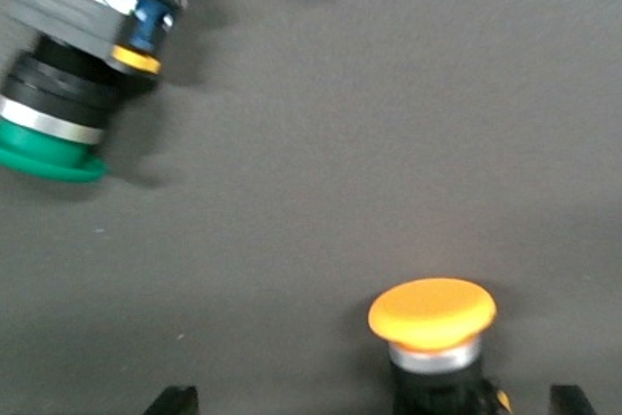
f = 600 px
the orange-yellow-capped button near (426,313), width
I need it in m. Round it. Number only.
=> 0.04
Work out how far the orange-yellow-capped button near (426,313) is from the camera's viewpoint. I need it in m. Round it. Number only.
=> 0.18
